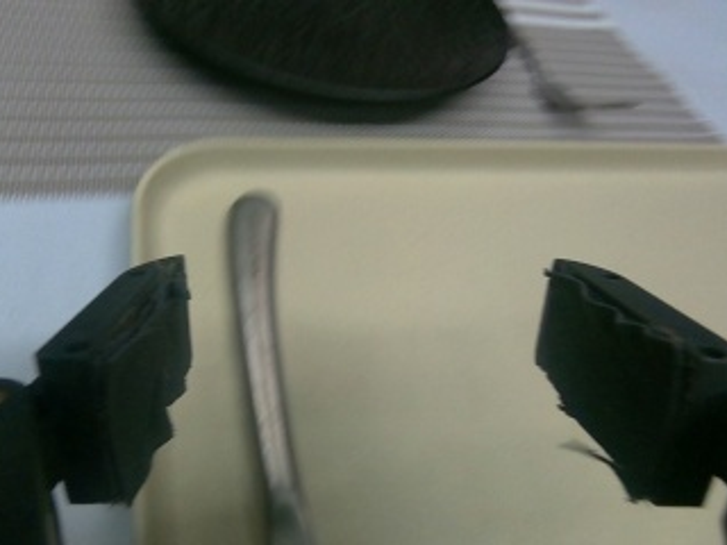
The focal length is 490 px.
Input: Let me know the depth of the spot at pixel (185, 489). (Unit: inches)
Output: 4.8 in
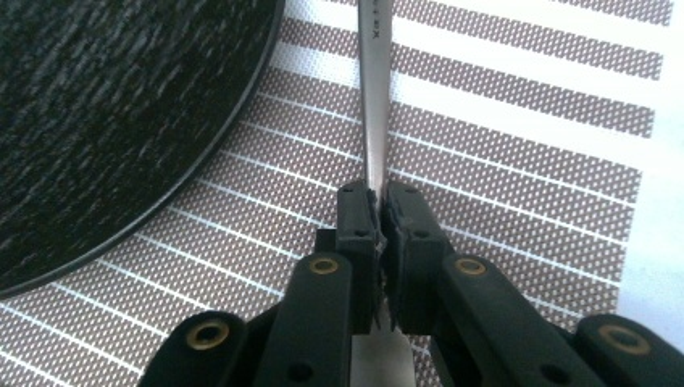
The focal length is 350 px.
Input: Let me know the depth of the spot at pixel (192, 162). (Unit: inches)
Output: 4.0 in
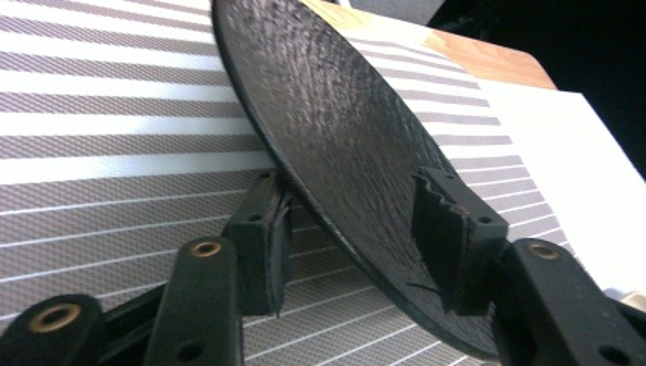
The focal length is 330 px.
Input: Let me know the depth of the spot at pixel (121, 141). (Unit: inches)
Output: 6.0 in
